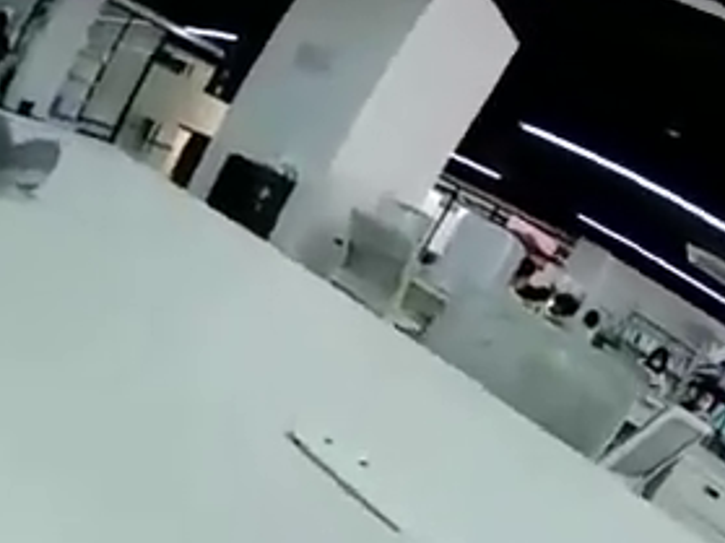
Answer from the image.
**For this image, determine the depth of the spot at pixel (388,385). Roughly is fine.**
It's roughly 69 cm from the lens.

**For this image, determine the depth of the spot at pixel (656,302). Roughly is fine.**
It's roughly 473 cm from the lens.

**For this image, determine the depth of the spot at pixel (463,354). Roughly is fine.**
It's roughly 112 cm from the lens.

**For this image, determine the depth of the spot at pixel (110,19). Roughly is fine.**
It's roughly 626 cm from the lens.

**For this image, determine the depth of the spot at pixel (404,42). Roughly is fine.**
It's roughly 291 cm from the lens.

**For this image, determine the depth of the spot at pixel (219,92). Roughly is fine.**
It's roughly 383 cm from the lens.

